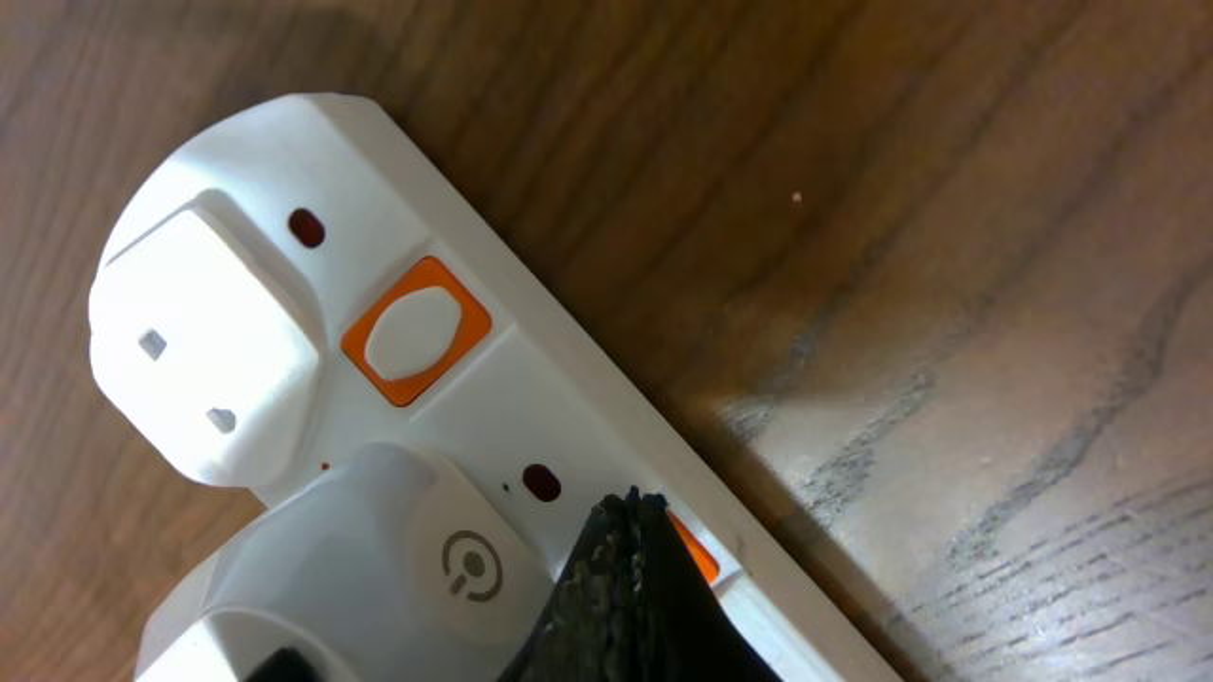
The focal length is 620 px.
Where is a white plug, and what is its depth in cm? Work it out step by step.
Position in the image: (203, 351)
Endpoints: (118, 255), (290, 457)
Span in pixels = √((290 − 118)² + (457 − 255)²) = 265 px
Physical span ≈ 4.7 cm
Distance = focal length × physical span ÷ span in pixels = 620 × 4.7 ÷ 265 = 11.0 cm
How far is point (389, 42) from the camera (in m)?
0.11
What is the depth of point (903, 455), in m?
0.11
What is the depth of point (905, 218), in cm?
9.8
